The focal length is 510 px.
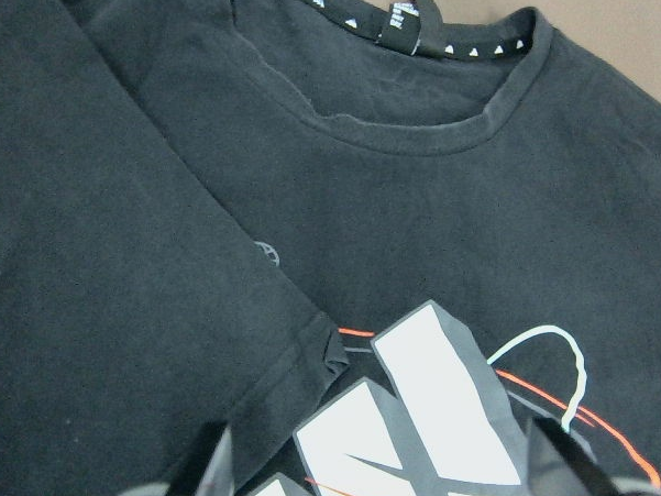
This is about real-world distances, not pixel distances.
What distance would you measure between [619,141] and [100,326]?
1.049 ft

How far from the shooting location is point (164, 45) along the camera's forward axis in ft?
0.86

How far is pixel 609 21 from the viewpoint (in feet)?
1.17

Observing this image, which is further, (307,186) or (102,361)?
(307,186)

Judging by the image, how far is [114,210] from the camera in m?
0.23

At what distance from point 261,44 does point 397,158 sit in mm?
99

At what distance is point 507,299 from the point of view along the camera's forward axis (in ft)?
0.88

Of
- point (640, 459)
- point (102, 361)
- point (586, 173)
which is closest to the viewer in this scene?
point (102, 361)

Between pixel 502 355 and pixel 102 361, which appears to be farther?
pixel 502 355

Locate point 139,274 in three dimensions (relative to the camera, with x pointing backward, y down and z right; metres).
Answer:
(-0.221, 0.011, -0.082)

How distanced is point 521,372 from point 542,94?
17.5 cm

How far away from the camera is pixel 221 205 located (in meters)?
0.25

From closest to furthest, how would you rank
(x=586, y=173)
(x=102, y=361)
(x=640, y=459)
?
(x=102, y=361), (x=640, y=459), (x=586, y=173)

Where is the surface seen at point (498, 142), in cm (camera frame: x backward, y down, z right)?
(-29.9, -6.2, 9.9)

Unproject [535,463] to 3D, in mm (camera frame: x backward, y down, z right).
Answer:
(-128, 54, 51)

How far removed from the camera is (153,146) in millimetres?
243

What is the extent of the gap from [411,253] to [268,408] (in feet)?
0.34

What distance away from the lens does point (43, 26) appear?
23.7 centimetres

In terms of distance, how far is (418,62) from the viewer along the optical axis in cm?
30.8

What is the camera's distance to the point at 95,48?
9.55 inches

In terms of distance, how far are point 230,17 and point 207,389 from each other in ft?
0.62

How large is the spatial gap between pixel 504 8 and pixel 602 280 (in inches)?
7.41

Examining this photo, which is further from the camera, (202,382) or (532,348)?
(532,348)
